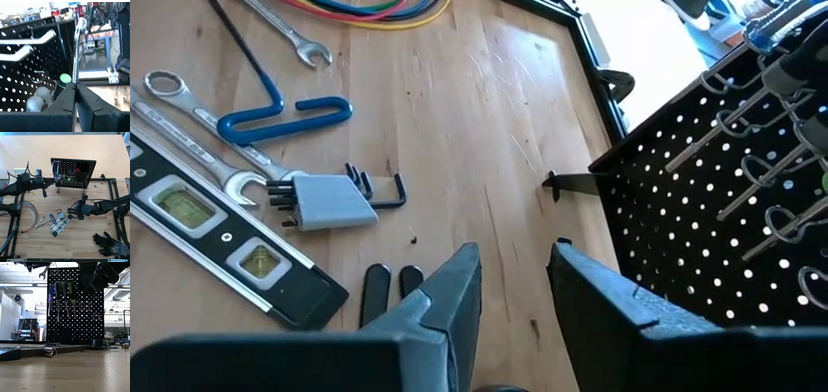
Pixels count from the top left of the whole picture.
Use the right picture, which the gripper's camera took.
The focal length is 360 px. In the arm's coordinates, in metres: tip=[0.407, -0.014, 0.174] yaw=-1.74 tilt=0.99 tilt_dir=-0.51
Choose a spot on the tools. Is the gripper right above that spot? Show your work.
Tools: pixel (234, 206)
Spot straight below the gripper: (382, 344)
Offset right in the picture: about -0.113 m
Offset up in the picture: about 0.074 m
Picture right, in the arm's axes = (cos(yaw), sin(yaw)) = (cos(-1.74), sin(-1.74)) = (-0.168, -0.986)
Picture up, in the arm's axes = (-sin(yaw), cos(yaw)) = (0.986, -0.168)
Move = offset right * picture right + offset up * picture up = -0.113 * (-0.168, -0.986) + 0.074 * (0.986, -0.168) = (0.092, 0.099) m
Target = tip + move = (0.407, -0.014) + (0.092, 0.099) = (0.499, 0.085) m
Length of the move = sqrt(0.092^2 + 0.099^2) = 0.135 m
Lined up (within 0.02 m)? 0.135 >= 0.02, so no
